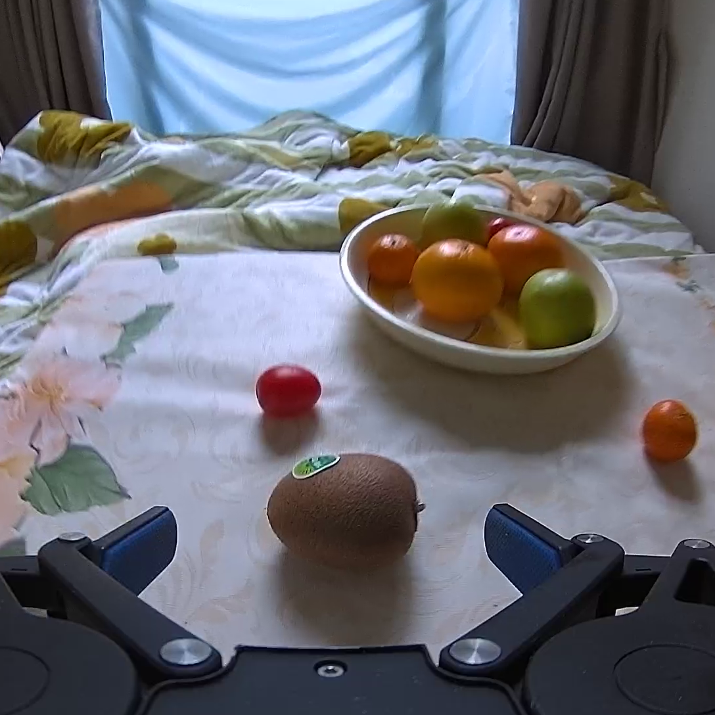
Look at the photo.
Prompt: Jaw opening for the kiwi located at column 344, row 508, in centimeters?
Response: It measures about 6.0 cm.

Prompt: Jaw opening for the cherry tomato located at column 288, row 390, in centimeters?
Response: It measures about 3.5 cm.

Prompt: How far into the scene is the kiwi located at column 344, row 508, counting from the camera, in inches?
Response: Somewhere near 7.2 in.

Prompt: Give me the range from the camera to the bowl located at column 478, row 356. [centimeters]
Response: The bowl located at column 478, row 356 sits about 25.0 cm away.

